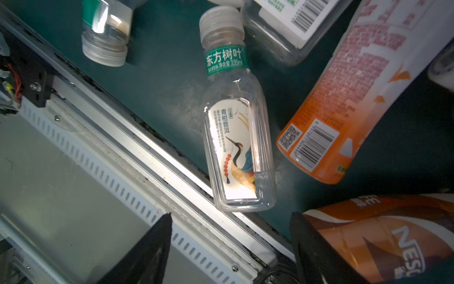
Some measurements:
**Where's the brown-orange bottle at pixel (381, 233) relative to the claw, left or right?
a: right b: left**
a

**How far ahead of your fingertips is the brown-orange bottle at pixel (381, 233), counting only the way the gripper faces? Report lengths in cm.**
1.4 cm

